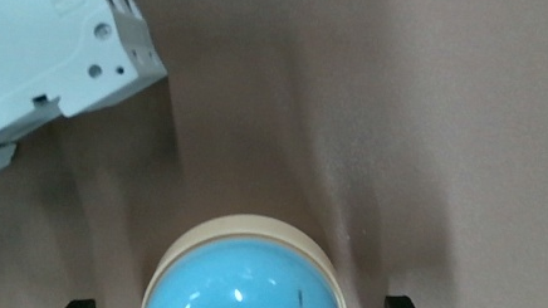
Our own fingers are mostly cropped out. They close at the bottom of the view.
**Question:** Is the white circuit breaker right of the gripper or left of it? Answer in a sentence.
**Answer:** To line up with the white circuit breaker, the gripper must shift left.

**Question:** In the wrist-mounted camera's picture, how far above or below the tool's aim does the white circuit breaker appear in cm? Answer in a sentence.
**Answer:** For the arm to point straight at the white circuit breaker, its up/down shift in the gripper's own frame is 8.9 centimeters up.

